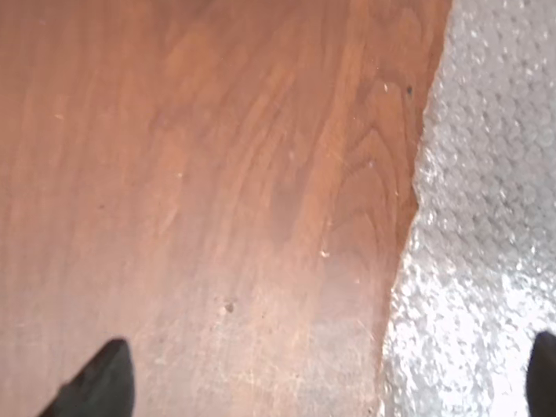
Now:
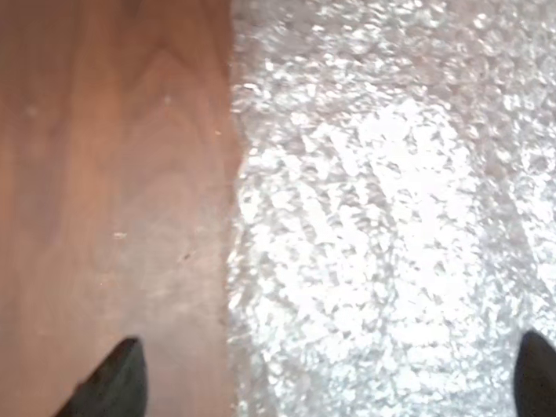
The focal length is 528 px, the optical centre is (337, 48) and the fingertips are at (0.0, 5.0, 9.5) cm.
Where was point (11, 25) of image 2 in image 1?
[292, 96]
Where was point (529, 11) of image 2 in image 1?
out of view
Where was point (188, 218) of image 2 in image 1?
[368, 252]
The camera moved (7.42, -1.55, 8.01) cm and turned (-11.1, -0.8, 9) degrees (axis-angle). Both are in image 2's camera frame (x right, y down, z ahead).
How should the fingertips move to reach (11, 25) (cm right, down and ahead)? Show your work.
Match in image 1: (292, 96)
Lens distortion: small
Corrected for the turn = (292, 96) rotated by (11.1, 0.8, -9) degrees = (299, 0)
Parallax in x = 299 - 11 = 288 px
Pixels from centre = 299 - 337 = -38 px
Depth = (focal length * move right - pixels from centre * move ahead) / parallax = (528 * 7.42 - (-38) * 8.01) / 288 = (3917.76 - (-304.38)) / 288 = 4222.14 / 288 = 14.7 cm
Right of the camera = (x - centre x) * depth / focal length = (11 - 337) * 14.7 / 528 = -9.1 cm
Down from the camera = (y - centre y) * depth / focal length = (25 - 48) * 14.7 / 528 = -0.6 cm
Offset = (right, down, depth) - fingertips = (-9.1, -0.6, 14.7) - (0.0, 5.0, 9.5) = (-9.1, -5.6, 5.2) cm
Between the fingers? no
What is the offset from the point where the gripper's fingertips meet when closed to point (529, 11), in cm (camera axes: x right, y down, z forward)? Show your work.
Match in image 1: out of view, so can't triangulate
Depth: about 19.3 cm
Right of the camera = (x - centre x) * depth / focal length = (529 - 337) * 19.3 / 528 = 7.0 cm
Down from the camera = (y - centre y) * depth / focal length = (11 - 48) * 19.3 / 528 = -1.4 cm
Offset = (right, down, depth) - fingertips = (7.0, -1.4, 19.3) - (0.0, 5.0, 9.5) = (7.0, -6.4, 9.8) cm
Between the fingers? no
